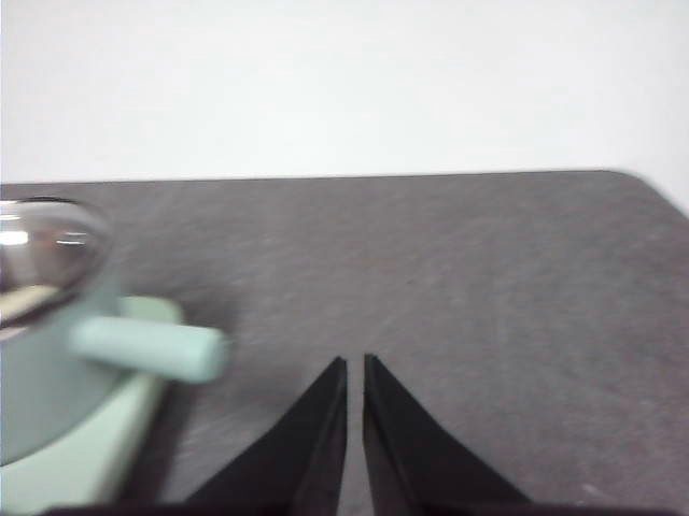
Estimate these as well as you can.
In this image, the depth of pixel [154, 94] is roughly 70.1 cm.
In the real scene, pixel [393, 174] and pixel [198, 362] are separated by 55.5 cm, point to point.
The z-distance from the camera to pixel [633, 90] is 70.2 cm.
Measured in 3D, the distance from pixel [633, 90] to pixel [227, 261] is 61.7 cm.
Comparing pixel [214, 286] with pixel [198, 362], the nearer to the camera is pixel [198, 362].
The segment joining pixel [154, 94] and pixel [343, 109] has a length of 27.3 cm.
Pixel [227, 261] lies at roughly 55.9 cm from the camera.
